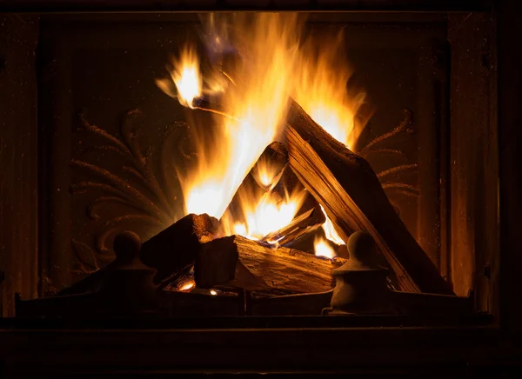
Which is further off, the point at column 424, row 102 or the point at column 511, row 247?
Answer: the point at column 424, row 102
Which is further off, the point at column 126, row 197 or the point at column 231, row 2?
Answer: the point at column 126, row 197
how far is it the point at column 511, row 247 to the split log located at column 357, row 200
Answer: around 24 cm
